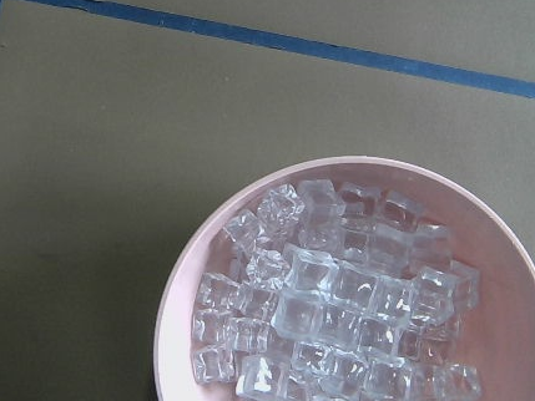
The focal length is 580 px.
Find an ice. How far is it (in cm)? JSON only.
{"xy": [213, 363], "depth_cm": 33.8}
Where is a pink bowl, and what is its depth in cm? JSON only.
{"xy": [506, 338], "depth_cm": 32.0}
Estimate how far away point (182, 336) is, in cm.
33.0
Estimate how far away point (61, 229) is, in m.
0.39
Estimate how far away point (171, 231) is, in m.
0.39
